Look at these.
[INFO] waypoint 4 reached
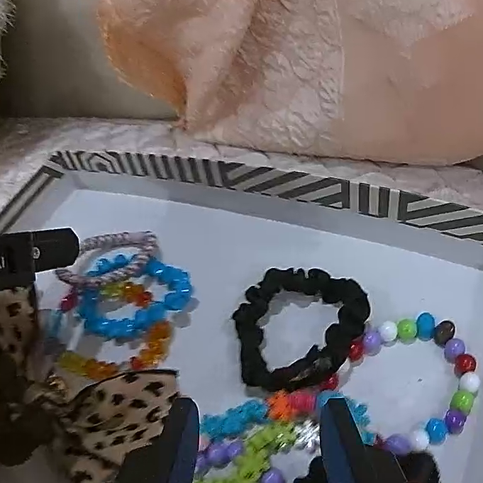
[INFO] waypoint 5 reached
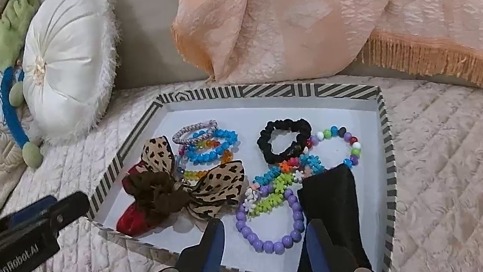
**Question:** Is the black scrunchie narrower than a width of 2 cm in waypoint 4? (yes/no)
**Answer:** No

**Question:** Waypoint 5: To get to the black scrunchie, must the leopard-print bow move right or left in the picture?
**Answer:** right

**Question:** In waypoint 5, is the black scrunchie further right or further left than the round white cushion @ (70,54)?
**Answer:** right

